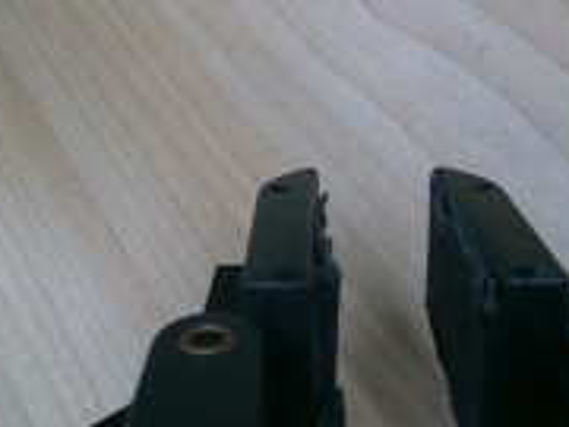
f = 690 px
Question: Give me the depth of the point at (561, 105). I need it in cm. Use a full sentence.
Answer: Measured from the camera, the point at (561, 105) is 13 cm away.

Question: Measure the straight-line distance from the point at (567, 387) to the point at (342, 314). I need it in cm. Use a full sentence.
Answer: The estimated distance from the point at (342, 314) to the point at (567, 387) is 6 cm.

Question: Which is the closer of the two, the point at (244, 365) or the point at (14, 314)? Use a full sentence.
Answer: Between the point at (244, 365) and the point at (14, 314), the one more in the foreground is the point at (244, 365).

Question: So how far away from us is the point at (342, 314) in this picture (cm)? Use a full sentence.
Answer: The picture puts the point at (342, 314) at a depth of 12 cm.

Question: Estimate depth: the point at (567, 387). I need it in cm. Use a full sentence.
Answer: From where the picture was taken, the point at (567, 387) is about 7 cm away.

